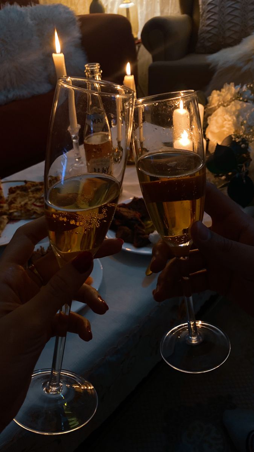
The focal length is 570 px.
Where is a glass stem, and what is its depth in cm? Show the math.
Pixel: (58, 358)
Endpoints: (53, 393), (66, 304)
Span in pixels = √((66 - 53)² + (393 - 304)²) = 90 px
Real span ≈ 6.7 cm
Distance from the camera = focal length × real span / span in pixels = 570 × 6.7 / 90 = 42.4 cm
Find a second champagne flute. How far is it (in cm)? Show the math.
Pixel: (177, 210)
Endpoints: (161, 95), (198, 371)
Span in pixels = √((198 - 161)² + (371 - 95)²) = 278 px
Real span ≈ 19.4 cm
Distance from the camera = focal length × real span / span in pixels = 570 × 19.4 / 278 = 39.8 cm
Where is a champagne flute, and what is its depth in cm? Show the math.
Pixel: (76, 223)
Endpoints: (52, 432), (96, 83)
Span in pixels = √((96 - 52)² + (432 - 83)²) = 352 px
Real span ≈ 23.3 cm
Distance from the camera = focal length × real span / span in pixels = 570 × 23.3 / 352 = 37.7 cm
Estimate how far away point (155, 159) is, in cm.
39.8
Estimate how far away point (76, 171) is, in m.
0.379
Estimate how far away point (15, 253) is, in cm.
44.5
